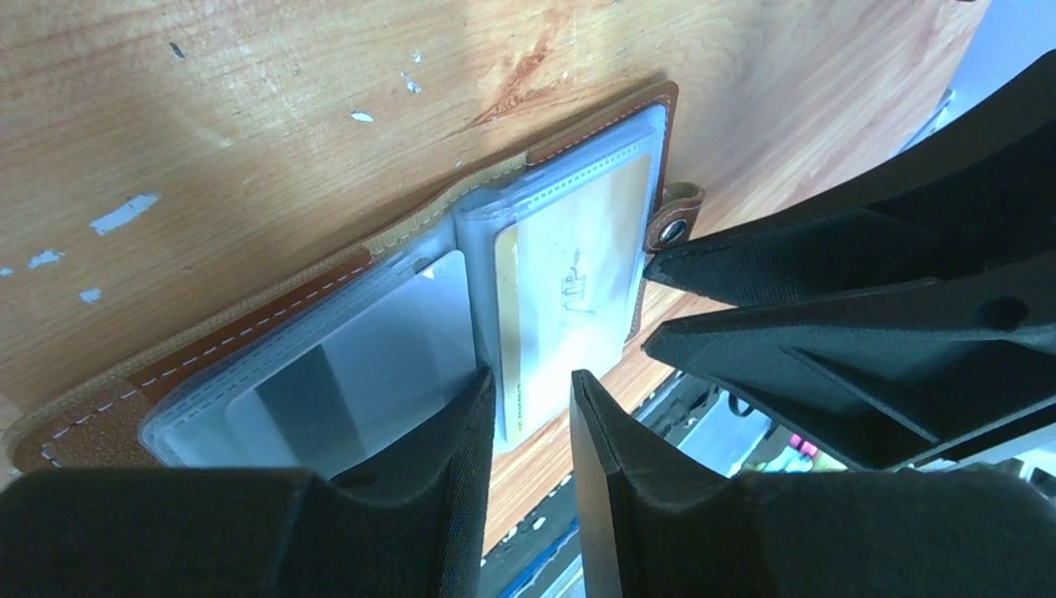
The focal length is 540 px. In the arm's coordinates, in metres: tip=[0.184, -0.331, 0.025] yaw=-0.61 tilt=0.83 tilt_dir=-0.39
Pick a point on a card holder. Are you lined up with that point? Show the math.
Card holder: at (82, 432)
Where the gripper would land if lowered vertically: (527, 366)
Gap right in the picture ≈ -0.086 m
Gap up in the picture ≈ 0.044 m (measured in the arm's xy plane; from this camera angle, the point appears below the landing spot)
Picture right, in the arm's axes = (cos(yaw), sin(yaw)) = (cos(-0.61), sin(-0.61)) = (0.820, -0.573)
Picture up, in the arm's axes = (-sin(yaw), cos(yaw)) = (0.573, 0.820)
Move = gap right · picture right + gap up · picture up = -0.086 · (0.820, -0.573) + 0.044 · (0.573, 0.820) = (-0.045, 0.085) m
Goal = tip + move = (0.184, -0.331) + (-0.045, 0.085) = (0.139, -0.246) m
Distance to move = √((-0.045)² + 0.085²) = 0.096 m
Lined up (within 0.02 m)? 0.096 ≥ 0.02, so no
